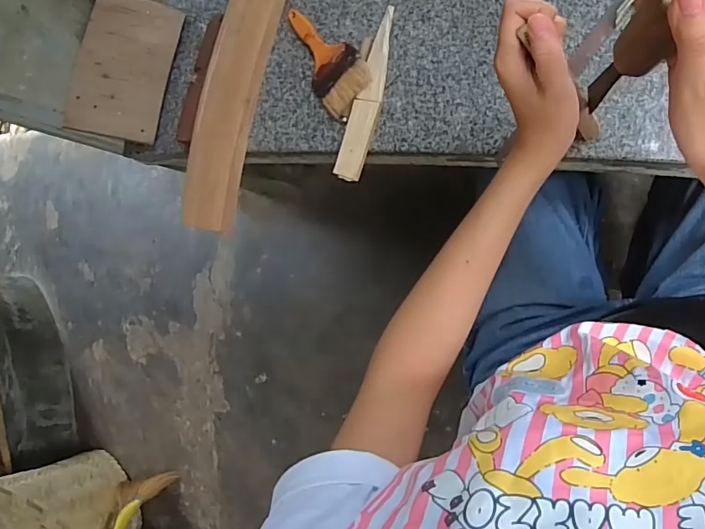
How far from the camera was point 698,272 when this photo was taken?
48.2cm

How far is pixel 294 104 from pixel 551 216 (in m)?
0.355

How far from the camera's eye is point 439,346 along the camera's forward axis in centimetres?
40.5

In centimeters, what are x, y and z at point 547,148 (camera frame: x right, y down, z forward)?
(14.0, -8.5, 34.8)

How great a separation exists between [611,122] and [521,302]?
0.227 m

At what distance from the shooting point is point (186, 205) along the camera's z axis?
2.124 feet

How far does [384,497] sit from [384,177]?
3.915 ft

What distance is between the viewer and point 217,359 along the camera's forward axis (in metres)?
1.445

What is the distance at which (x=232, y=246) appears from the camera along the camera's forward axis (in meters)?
1.423

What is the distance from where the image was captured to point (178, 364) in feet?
4.958

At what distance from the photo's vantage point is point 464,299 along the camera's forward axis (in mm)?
404

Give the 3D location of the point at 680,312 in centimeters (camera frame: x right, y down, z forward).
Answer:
(28.0, 4.7, 37.8)

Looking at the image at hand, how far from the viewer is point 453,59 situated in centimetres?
53.5

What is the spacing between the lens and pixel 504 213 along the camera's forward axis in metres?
0.387

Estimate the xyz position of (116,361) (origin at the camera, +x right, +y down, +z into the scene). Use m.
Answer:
(-0.867, 0.339, 1.672)
